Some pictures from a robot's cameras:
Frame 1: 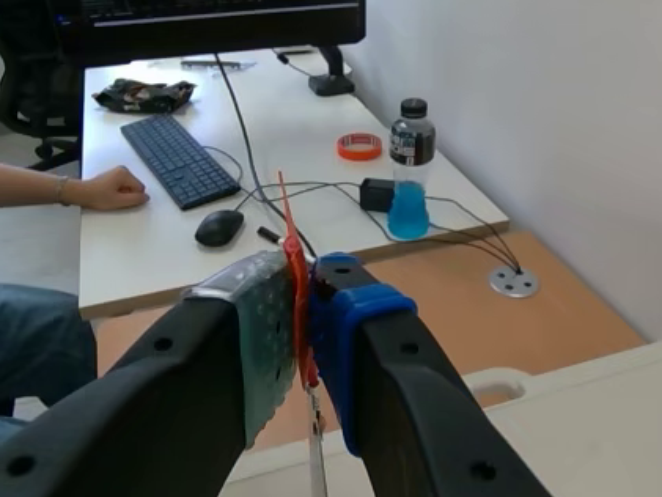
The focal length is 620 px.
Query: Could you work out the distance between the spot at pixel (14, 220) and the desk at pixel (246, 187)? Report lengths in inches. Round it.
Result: 64 inches
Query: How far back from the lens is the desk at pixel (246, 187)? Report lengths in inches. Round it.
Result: 45 inches
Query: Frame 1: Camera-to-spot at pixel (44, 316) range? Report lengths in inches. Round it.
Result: 45 inches
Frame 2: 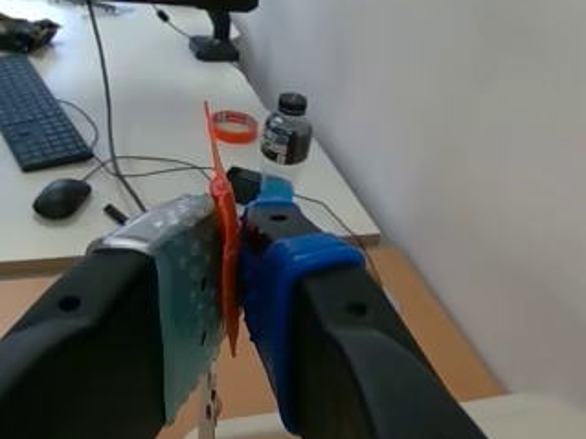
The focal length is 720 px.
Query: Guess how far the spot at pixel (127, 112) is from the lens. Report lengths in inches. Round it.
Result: 52 inches
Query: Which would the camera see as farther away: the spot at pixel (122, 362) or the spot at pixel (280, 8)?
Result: The spot at pixel (280, 8)
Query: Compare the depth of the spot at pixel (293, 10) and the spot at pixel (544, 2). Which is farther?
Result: The spot at pixel (293, 10)
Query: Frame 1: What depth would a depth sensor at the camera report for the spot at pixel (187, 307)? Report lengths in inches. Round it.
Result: 4 inches
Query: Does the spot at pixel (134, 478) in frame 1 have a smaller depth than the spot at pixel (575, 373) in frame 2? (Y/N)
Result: Y
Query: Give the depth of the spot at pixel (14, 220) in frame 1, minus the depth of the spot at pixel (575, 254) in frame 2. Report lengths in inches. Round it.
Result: 64 inches
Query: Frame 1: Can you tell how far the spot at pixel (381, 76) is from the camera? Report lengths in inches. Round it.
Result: 60 inches
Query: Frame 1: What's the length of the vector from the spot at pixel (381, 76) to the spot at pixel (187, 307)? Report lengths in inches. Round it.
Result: 59 inches
